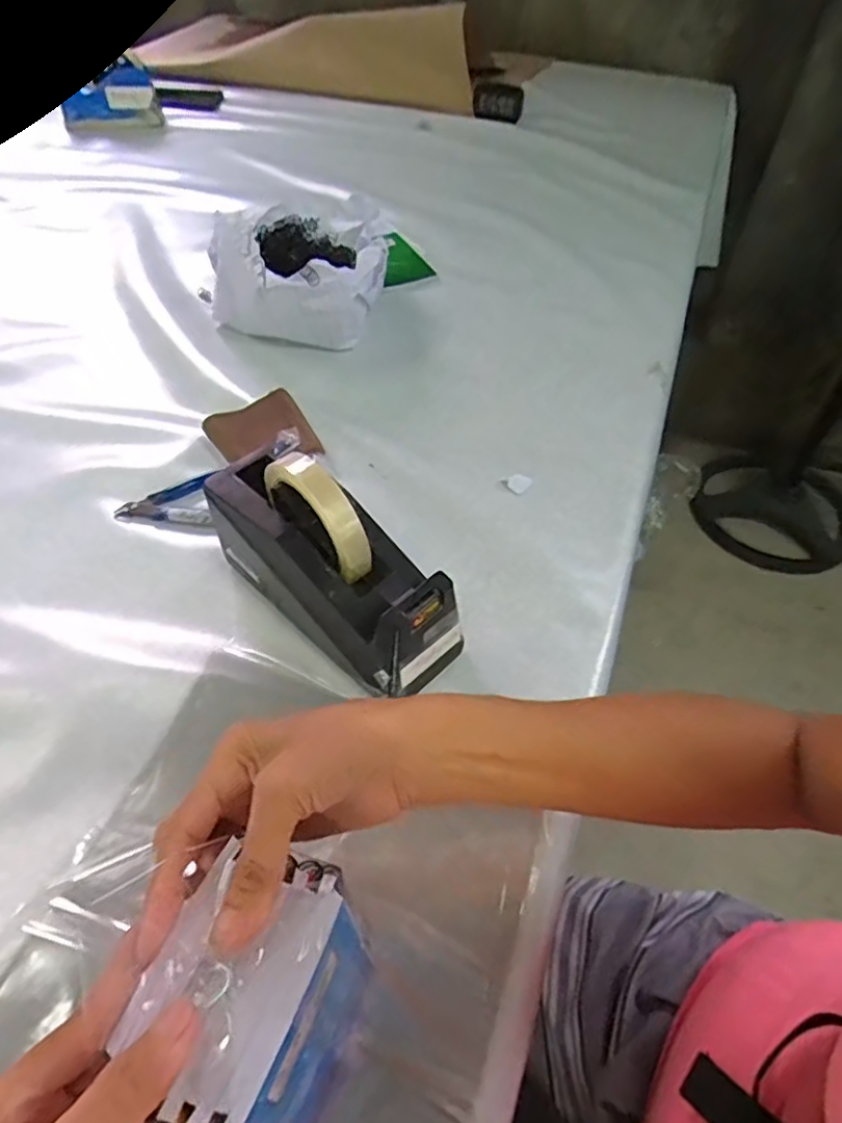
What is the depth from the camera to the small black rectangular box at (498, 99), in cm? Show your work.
Edges: (472, 102), (523, 102)
Actual span parallel to the image plane ≈ 9.0 cm
Apparent span = 523 − 472 = 51 px
Focal length ≈ 650 px
Distance from the camera = focal length × actual span ÷ apparent span = 650 × 9.0 ÷ 51 = 114.7 cm
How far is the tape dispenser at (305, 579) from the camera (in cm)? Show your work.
Edges: (218, 469), (441, 672)
Actual span parallel to the image plane ≈ 21.3 cm
Apparent span = √((441 − 218)² + (672 − 469)²) = 302 px
Distance from the camera = focal length × actual span ÷ apparent span = 650 × 21.3 ÷ 302 = 45.8 cm
